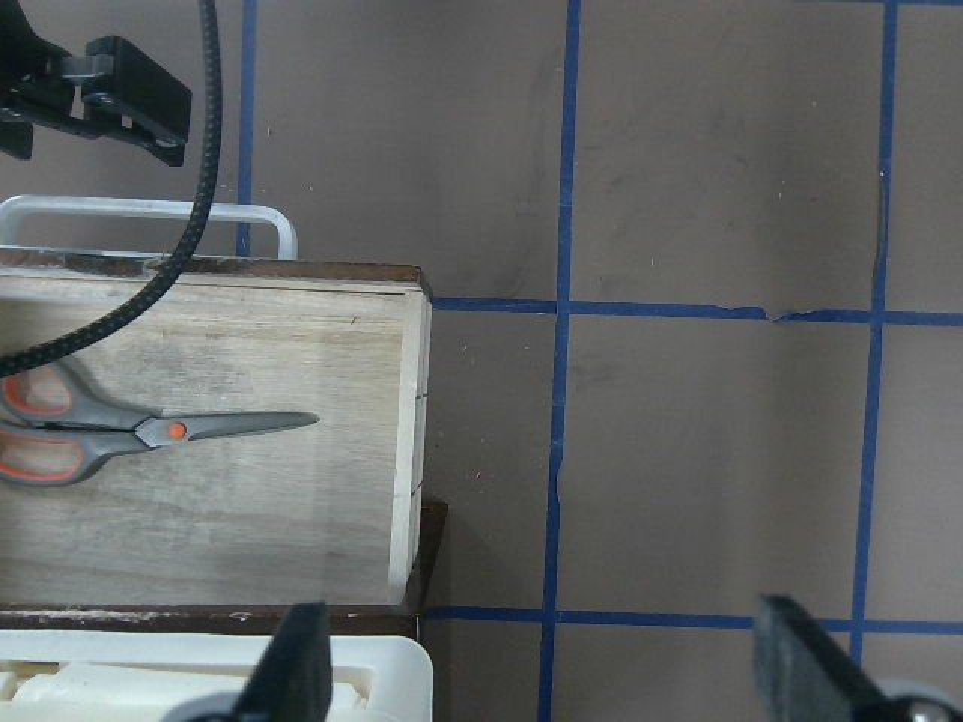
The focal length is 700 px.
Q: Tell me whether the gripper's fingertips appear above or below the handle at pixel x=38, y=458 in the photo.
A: below
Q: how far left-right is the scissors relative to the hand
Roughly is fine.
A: left by 0.25 m
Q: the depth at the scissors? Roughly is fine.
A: 0.40 m
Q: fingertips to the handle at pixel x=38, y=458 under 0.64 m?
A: yes
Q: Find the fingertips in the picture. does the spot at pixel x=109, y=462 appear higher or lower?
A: higher
